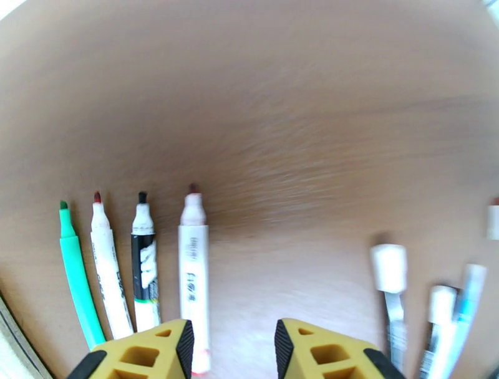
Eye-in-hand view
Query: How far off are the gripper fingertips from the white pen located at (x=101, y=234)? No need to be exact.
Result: 107 mm
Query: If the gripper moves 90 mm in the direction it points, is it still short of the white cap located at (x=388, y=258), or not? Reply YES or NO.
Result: NO
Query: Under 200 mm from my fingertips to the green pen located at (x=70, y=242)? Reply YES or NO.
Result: YES
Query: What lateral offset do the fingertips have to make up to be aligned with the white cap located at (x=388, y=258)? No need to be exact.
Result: 99 mm right
